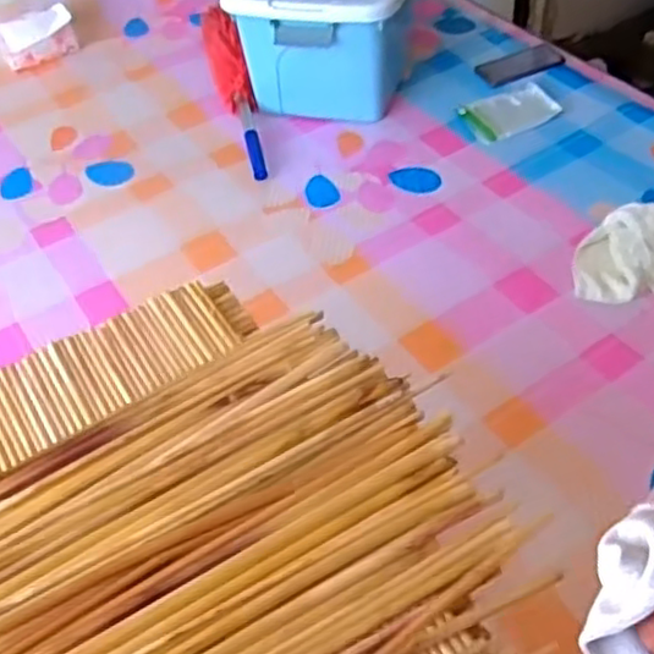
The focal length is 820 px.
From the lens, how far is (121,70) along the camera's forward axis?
1.553 metres

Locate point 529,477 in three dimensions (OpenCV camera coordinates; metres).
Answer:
(0.230, 0.170, 0.924)

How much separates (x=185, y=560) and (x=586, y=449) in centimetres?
57.3

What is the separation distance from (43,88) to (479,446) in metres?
1.069

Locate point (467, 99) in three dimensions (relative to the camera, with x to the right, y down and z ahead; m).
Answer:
(0.245, -0.396, 1.402)

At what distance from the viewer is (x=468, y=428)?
39.39 inches

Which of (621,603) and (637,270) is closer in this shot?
(621,603)

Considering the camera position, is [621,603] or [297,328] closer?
[621,603]

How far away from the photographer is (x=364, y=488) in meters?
0.623

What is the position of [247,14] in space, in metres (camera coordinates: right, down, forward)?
(-0.125, -0.492, 1.273)

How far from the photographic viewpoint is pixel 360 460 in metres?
0.636

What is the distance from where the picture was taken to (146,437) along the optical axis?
2.195 feet

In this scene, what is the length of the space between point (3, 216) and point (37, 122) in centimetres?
24.8

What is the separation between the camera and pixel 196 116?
4.695 ft

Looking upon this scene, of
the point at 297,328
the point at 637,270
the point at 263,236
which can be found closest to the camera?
the point at 297,328

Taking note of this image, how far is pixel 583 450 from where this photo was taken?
98.4 centimetres

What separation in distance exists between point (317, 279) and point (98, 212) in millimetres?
382

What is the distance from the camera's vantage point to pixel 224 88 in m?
1.440

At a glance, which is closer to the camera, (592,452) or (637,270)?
(592,452)

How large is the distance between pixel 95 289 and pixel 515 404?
0.615 meters

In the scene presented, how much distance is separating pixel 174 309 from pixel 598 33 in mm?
2056

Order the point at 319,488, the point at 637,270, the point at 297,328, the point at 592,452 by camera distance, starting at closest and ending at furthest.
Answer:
the point at 319,488
the point at 297,328
the point at 592,452
the point at 637,270

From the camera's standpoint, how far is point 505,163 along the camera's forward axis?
1.307 metres
